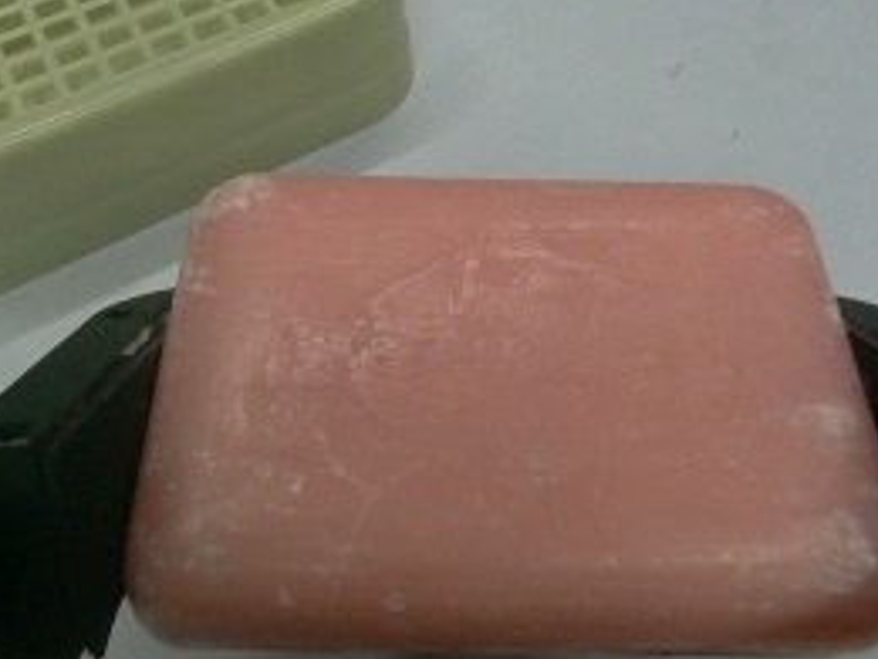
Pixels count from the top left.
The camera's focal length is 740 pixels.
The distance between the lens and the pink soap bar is 6.4cm.
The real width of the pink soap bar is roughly 4.4cm.
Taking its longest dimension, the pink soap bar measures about 6.6cm.
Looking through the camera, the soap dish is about 16.2cm away.
